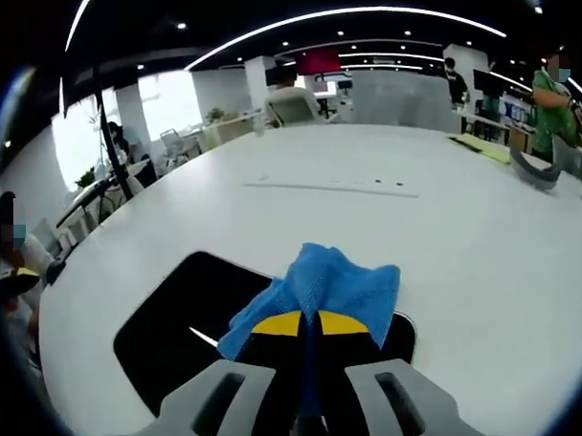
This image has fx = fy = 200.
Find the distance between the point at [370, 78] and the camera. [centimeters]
67.5 centimeters.
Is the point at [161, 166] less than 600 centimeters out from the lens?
Yes.
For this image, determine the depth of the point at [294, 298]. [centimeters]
It's 11.6 centimeters away.
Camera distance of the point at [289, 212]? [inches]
The depth is 10.0 inches.
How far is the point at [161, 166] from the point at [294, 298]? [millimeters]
Approximately 4882 millimeters.
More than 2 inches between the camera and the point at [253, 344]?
Yes.
